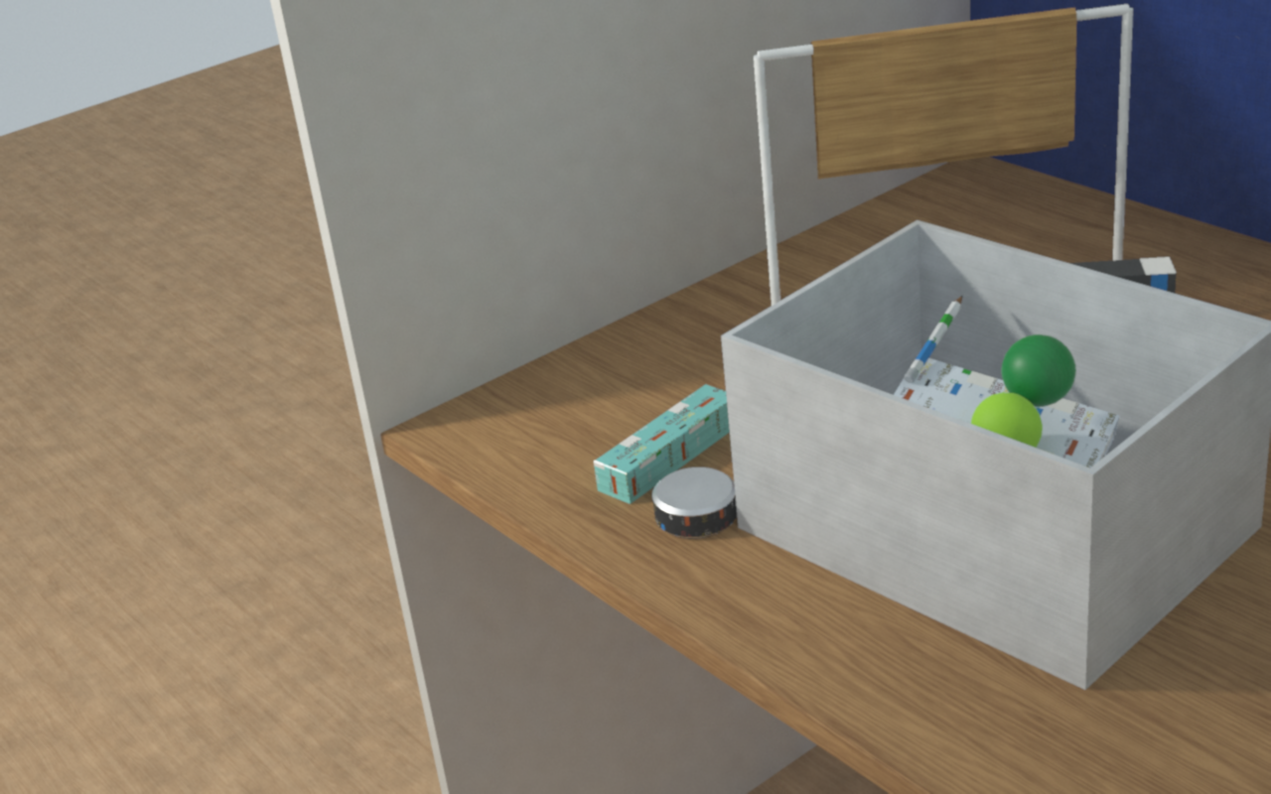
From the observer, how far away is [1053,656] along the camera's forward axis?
1486 mm

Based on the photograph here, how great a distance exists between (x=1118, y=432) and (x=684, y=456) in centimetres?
44.5

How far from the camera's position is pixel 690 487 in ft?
5.71

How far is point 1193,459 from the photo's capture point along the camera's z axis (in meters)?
1.49

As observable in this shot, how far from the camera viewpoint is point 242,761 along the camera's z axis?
2.84 metres

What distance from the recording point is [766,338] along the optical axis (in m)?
1.66

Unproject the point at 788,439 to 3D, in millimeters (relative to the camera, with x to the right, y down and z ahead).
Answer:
(143, 39, 1617)

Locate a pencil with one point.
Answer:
(932,340)

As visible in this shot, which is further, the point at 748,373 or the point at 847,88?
the point at 847,88

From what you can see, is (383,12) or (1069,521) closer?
(1069,521)

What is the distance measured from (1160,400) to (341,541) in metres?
2.04

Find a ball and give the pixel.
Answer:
[1039,369]

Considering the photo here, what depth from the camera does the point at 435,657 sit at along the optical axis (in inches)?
84.33

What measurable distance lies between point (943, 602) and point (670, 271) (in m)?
0.74

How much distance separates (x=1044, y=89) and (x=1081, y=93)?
0.49m

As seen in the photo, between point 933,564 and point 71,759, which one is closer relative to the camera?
point 933,564

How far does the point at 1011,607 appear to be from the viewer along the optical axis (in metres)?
1.50

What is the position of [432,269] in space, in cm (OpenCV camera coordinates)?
(-22.7, -14.3, 193.8)

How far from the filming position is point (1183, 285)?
81.54 inches
